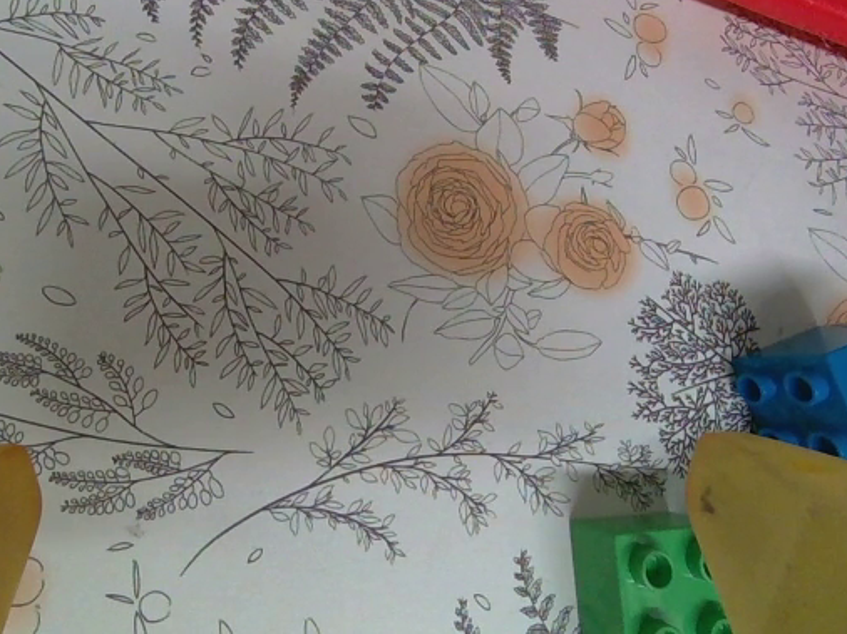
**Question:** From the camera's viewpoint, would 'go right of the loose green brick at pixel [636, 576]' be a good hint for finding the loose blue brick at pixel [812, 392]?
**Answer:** Yes

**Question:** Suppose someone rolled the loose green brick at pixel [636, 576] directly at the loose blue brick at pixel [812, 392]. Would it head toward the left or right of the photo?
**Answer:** Right

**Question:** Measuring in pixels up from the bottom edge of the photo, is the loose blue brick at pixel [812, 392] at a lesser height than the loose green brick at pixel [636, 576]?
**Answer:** No

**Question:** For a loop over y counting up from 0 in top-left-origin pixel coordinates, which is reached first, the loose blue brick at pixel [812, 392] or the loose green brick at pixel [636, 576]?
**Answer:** The loose blue brick

